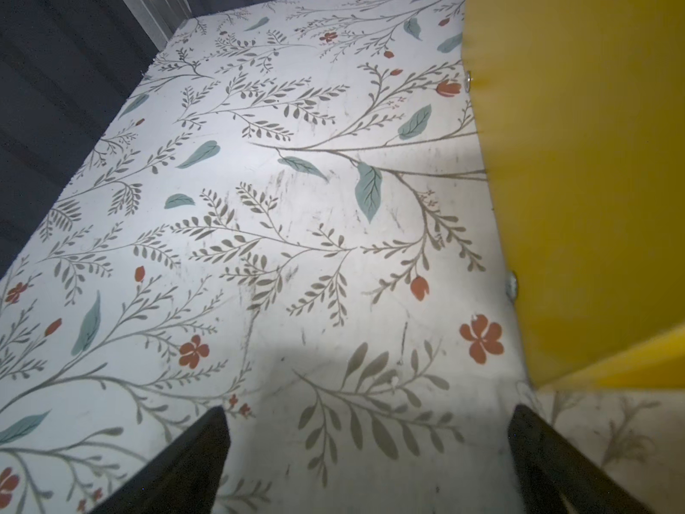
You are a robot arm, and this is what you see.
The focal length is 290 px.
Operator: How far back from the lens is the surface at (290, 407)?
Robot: 11.7 cm
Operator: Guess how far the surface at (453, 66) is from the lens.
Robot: 18.8 cm
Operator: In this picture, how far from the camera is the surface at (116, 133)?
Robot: 25.7 cm
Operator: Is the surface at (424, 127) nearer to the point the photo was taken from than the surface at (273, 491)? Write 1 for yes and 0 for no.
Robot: 0
